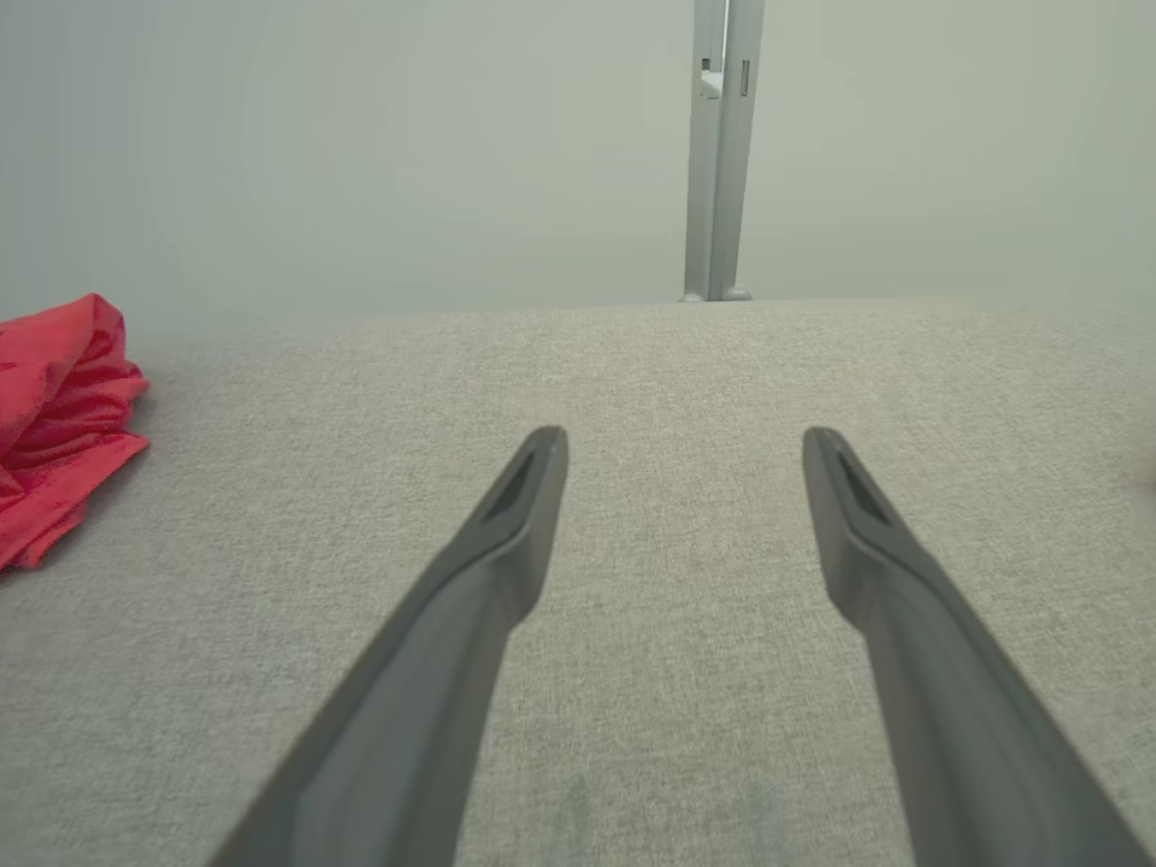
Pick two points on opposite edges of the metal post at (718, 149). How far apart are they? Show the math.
Actual size ≈ 7.0 cm
Endpoints: (690, 149), (749, 151)
Size in the image = √((749 − 690)² + (151 − 149)²) = 59 px
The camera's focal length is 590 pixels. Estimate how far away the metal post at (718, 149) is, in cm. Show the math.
Distance = focal length × actual size / size in the image = 590 × 7.0 / 59 = 70.0 cm
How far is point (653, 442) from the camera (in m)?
0.270
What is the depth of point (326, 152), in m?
0.600
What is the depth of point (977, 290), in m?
0.826
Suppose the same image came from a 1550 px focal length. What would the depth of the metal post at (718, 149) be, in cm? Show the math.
Distance = focal length × actual size / size in the image = 1550 × 7.0 / 59 = 183.9 cm
